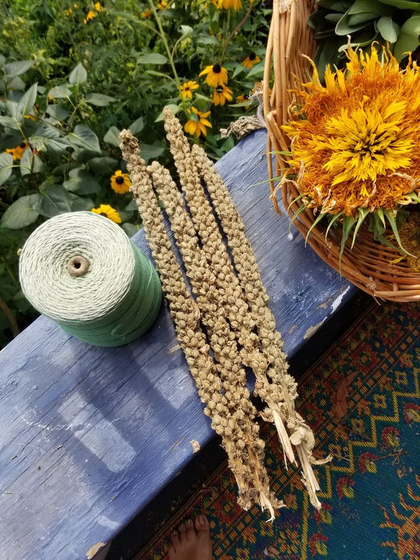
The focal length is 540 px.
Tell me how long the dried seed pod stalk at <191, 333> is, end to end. 40.2 cm.
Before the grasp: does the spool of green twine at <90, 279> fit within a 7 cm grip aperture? No.
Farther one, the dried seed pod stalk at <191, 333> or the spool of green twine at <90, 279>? The dried seed pod stalk.
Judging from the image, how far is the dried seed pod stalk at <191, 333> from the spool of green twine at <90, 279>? 12.9 cm.
